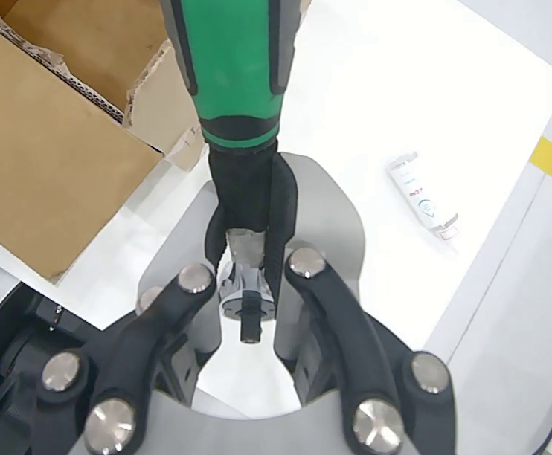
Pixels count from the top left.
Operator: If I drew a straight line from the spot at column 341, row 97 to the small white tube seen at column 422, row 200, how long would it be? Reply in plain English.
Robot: 15.9 centimetres or so.
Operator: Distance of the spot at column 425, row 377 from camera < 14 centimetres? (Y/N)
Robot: Y
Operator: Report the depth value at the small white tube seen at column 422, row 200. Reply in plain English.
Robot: 43.1 centimetres, roughly.
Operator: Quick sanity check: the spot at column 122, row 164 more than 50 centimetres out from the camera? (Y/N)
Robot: N
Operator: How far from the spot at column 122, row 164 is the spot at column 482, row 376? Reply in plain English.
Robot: Close to 124.3 centimetres.
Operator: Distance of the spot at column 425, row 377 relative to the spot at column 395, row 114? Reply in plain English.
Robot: Best guess: 42.5 centimetres.
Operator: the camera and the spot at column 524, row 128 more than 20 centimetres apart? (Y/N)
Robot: Y
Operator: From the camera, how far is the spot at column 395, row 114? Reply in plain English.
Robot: 44.9 centimetres.
